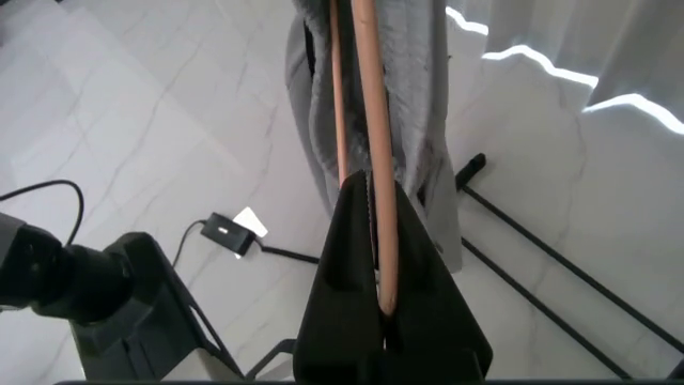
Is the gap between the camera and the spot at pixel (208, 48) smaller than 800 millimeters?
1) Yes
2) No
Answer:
2
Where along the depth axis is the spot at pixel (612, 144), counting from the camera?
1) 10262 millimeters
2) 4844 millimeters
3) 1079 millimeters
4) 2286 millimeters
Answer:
3
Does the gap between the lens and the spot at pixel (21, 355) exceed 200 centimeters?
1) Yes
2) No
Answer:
2
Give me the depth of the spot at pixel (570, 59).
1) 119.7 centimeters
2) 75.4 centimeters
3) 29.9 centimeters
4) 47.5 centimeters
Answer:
1
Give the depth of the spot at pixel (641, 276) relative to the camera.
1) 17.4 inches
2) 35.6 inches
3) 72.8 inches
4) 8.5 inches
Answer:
2
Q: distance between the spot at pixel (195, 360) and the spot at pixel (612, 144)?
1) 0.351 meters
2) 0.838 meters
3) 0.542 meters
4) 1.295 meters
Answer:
4
